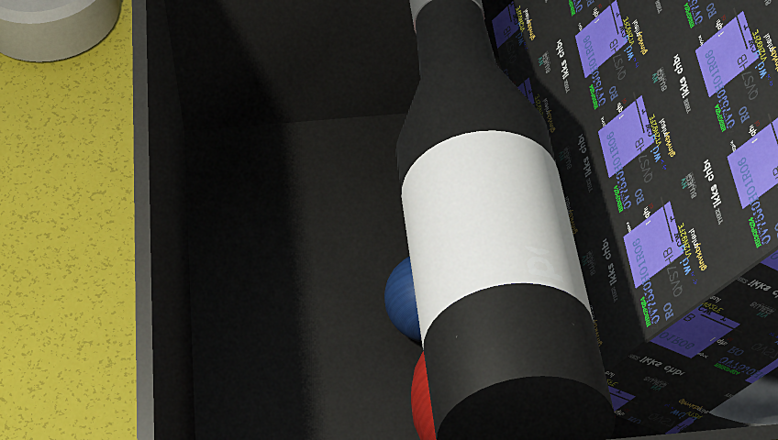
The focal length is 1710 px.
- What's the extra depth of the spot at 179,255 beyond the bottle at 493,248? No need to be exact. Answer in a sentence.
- The extra depth of the spot at 179,255 over the bottle at 493,248 is 13 cm.
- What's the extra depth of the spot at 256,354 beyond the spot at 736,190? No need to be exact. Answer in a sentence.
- The extra depth of the spot at 256,354 over the spot at 736,190 is 15 cm.
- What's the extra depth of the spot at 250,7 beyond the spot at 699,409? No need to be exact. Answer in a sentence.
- The extra depth of the spot at 250,7 over the spot at 699,409 is 12 cm.
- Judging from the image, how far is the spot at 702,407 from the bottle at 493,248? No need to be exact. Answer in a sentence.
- The direct distance between the spot at 702,407 and the bottle at 493,248 works out to 12 cm.
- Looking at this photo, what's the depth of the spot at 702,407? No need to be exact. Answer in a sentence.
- Seen from the camera, the spot at 702,407 lies at a depth of 65 cm.
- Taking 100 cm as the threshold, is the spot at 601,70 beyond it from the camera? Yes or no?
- no
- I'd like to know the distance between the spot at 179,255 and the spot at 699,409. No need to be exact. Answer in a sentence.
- The actual distance between the spot at 179,255 and the spot at 699,409 is close to 22 cm.
